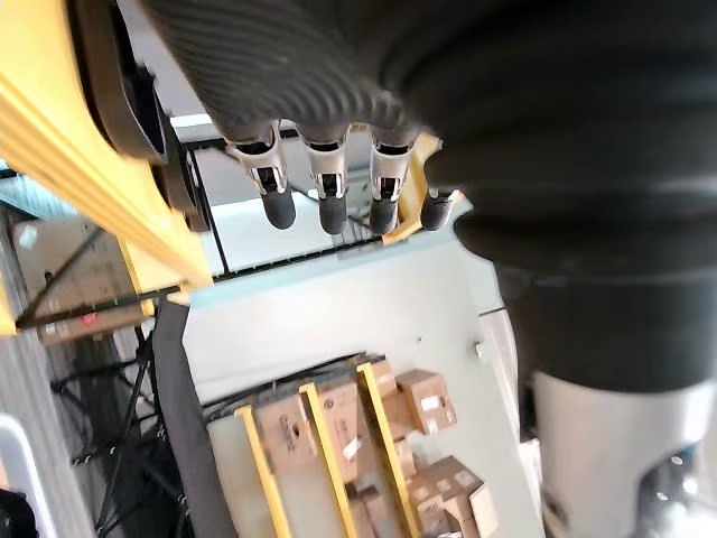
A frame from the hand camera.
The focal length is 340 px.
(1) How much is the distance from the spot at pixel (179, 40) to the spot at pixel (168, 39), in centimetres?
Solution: about 0.3cm
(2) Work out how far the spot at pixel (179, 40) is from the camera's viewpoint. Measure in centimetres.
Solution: about 6.8cm
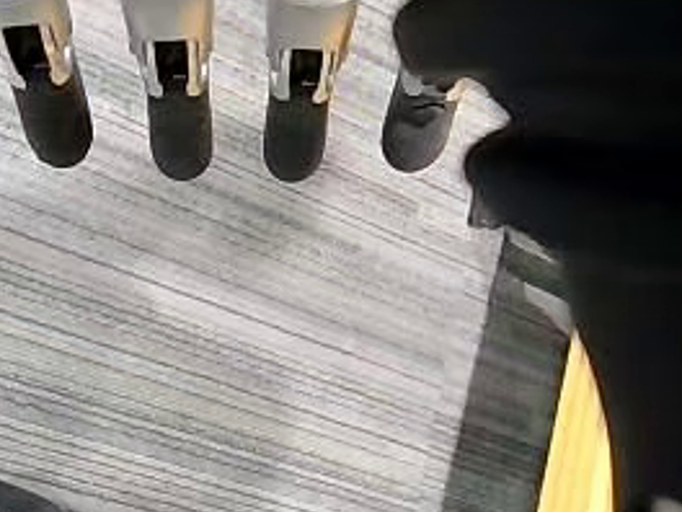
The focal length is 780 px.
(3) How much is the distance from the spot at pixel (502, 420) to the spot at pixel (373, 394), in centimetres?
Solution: about 13.8cm
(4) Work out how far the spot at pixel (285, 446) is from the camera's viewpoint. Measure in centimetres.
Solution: about 61.6cm
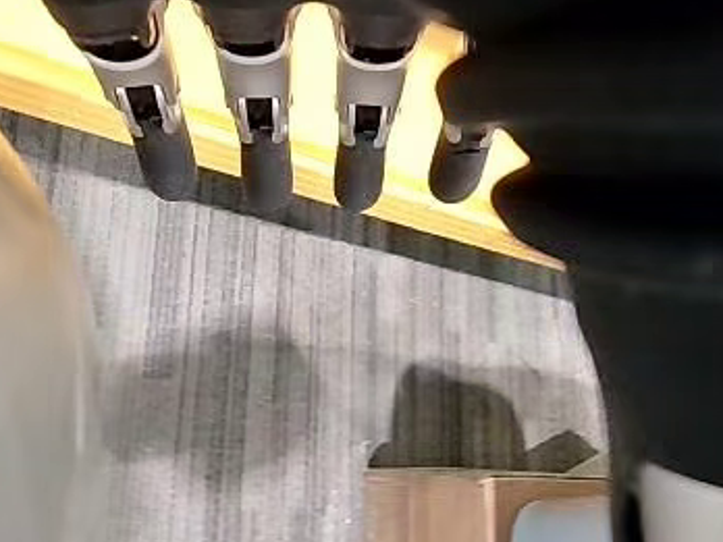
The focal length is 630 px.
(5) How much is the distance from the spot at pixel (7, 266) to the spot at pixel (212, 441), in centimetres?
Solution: about 43.0cm
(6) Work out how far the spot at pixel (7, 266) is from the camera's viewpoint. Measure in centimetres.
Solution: about 16.5cm
